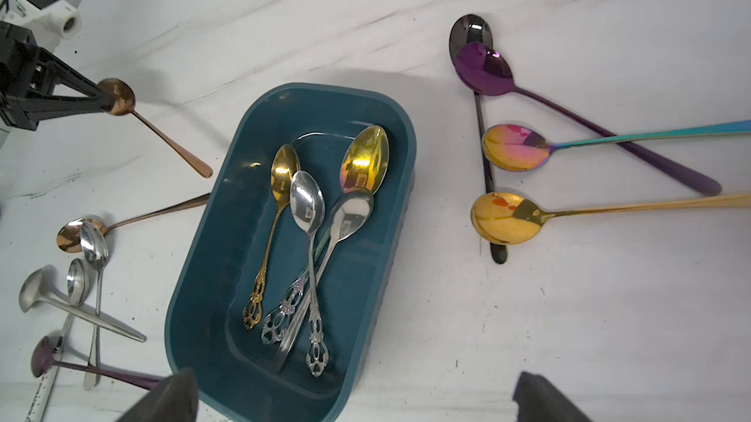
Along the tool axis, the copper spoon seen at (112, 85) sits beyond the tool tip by 33.3 cm.
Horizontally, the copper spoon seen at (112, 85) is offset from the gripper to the left.
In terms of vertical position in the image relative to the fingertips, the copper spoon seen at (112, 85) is further up.
